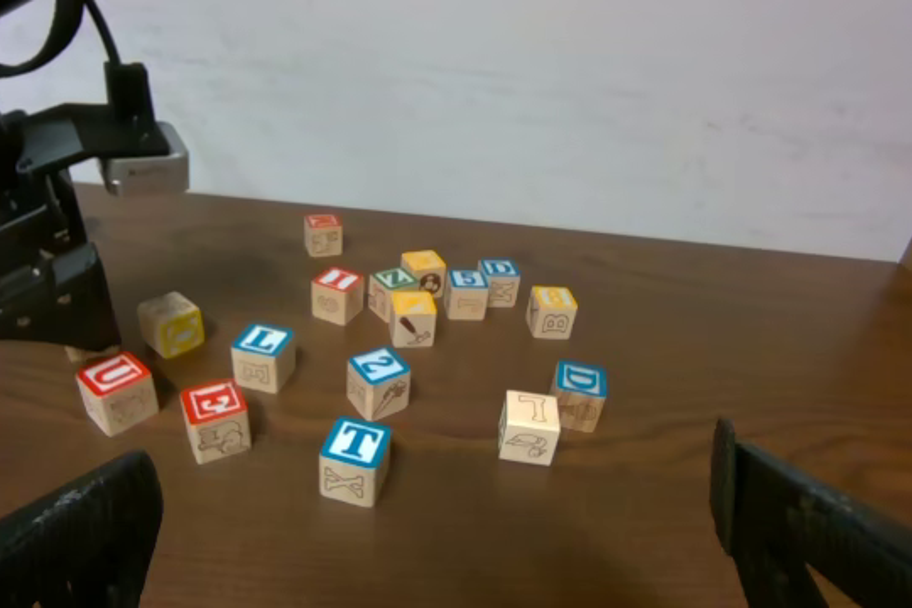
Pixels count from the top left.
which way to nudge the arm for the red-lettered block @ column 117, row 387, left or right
left

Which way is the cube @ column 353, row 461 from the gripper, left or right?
left

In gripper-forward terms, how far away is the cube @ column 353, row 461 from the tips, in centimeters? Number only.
14.2

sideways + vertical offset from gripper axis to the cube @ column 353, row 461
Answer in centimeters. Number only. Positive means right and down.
(-4.0, 11.4)

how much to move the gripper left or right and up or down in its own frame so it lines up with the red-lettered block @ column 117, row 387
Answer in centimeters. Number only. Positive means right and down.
(-17.4, 9.6)

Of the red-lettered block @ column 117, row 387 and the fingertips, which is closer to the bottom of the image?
the fingertips

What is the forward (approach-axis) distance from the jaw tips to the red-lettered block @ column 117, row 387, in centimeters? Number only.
17.9

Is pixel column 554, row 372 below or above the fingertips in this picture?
above

